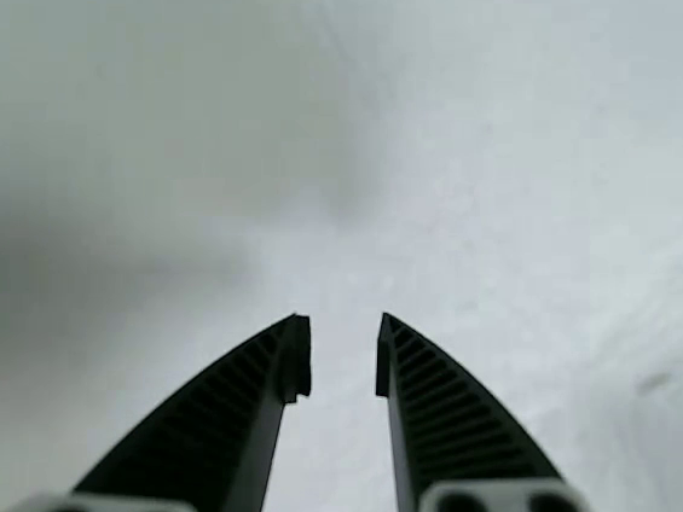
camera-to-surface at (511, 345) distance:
17 centimetres
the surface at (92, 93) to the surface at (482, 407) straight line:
13 centimetres
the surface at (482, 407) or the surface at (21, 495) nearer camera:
the surface at (482, 407)
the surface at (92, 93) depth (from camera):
15 centimetres
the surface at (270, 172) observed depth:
15 centimetres
